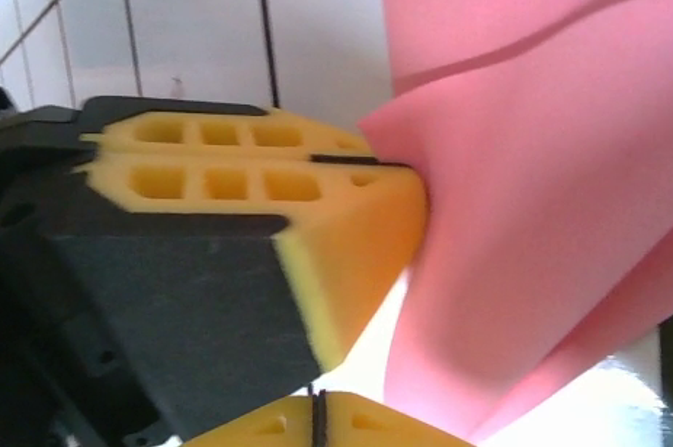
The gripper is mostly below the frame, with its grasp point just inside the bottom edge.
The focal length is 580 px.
(1) Before grasping the pink sheet near [580, 6], what lateral and vertical alignment move is needed? (Unit: millimetres)
Solution: 41 mm to the right and 62 mm up
(2) After going 10 mm forward, am I still short of the pink sheet near [580, 6]?
Solution: yes
